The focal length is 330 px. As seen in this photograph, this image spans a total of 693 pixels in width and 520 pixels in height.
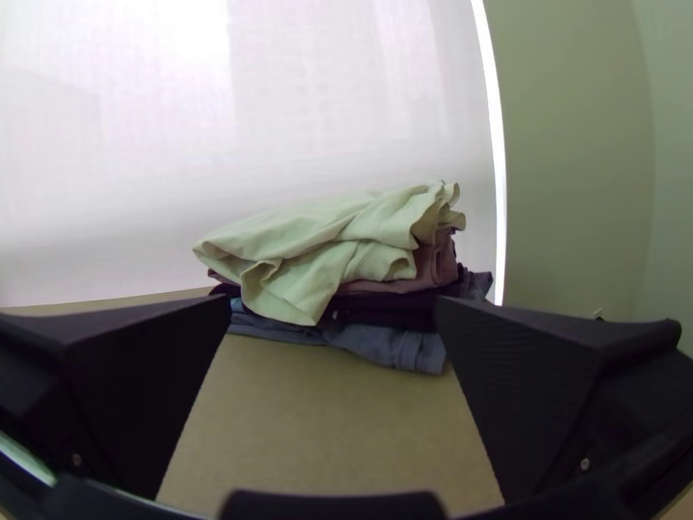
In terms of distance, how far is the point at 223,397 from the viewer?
11.01 inches

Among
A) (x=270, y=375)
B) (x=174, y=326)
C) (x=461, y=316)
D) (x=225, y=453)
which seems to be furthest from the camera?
(x=270, y=375)

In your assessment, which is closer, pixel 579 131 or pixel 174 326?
pixel 174 326

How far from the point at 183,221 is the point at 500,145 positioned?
68.5cm

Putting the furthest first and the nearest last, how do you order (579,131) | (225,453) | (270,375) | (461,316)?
(579,131)
(270,375)
(225,453)
(461,316)

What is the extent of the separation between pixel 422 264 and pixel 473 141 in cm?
46.6

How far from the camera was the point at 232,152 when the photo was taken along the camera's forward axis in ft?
1.776

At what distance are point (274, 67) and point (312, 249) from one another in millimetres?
382

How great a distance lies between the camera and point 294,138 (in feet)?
1.838

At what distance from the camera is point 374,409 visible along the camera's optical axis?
0.840ft

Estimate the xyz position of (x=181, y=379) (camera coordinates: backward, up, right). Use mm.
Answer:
(-74, -32, -42)

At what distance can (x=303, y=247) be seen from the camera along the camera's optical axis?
1.138 feet

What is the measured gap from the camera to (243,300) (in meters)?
0.364

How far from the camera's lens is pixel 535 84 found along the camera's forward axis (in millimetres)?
629

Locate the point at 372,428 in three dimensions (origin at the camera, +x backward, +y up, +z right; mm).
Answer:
(-236, -133, 21)

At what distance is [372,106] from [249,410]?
1.780 ft

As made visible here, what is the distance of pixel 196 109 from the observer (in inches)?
19.77

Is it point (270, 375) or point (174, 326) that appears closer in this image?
point (174, 326)

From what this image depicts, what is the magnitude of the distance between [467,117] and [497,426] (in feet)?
2.259

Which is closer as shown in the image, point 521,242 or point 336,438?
point 336,438

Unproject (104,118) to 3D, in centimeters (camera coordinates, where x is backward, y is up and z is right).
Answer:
(-45.8, 25.2, -45.9)

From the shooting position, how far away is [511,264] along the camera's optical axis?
75.5 cm

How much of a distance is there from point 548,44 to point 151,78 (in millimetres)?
934
